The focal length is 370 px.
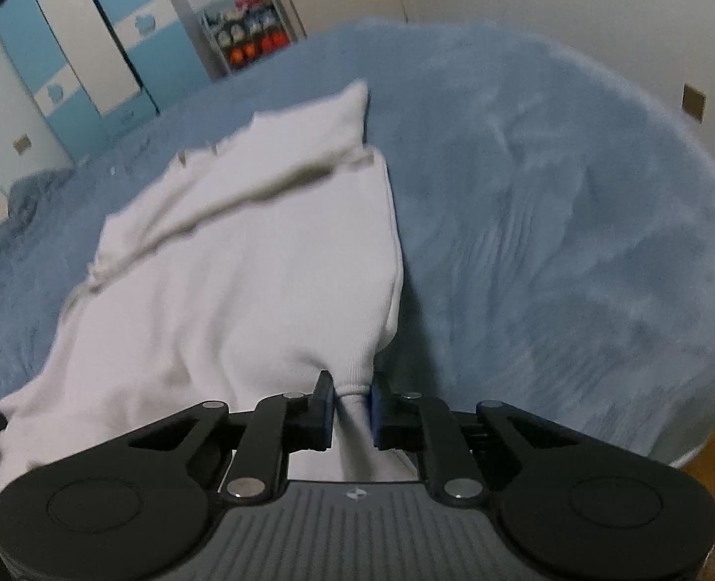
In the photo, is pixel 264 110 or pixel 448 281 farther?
pixel 264 110

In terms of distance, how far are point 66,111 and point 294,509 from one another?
279.0 cm

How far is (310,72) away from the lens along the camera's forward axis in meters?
0.657

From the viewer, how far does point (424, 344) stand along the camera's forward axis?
0.244 m

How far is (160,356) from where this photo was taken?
0.844ft

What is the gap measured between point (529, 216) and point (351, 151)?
0.194m

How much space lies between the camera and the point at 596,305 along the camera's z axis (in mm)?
213

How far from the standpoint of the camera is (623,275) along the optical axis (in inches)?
8.40

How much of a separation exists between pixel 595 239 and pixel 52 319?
0.638 m

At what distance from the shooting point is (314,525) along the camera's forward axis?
0.048 meters

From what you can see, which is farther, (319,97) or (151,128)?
(151,128)

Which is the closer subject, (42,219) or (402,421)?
(402,421)

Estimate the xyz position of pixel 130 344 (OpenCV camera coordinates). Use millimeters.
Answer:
(-197, 46, 281)

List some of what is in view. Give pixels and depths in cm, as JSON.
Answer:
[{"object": "blue bedspread", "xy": [552, 238], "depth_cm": 25.0}]

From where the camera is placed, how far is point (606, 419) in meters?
0.179

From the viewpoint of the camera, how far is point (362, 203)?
30.7 cm

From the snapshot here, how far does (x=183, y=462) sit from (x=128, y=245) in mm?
455

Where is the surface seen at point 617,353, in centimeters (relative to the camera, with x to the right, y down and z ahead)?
(16.6, 3.9, 19.4)
